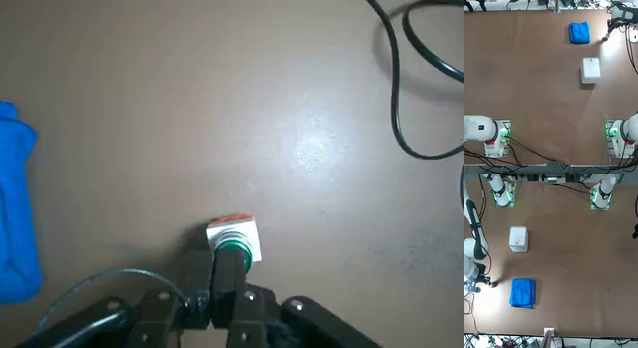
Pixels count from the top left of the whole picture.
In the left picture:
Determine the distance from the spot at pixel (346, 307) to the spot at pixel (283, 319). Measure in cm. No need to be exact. 19
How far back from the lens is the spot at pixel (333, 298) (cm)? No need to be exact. 25
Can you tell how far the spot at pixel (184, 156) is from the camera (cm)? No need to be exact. 25
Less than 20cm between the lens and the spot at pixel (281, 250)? No
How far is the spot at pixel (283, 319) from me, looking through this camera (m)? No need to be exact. 0.10
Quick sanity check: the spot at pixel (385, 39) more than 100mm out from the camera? Yes
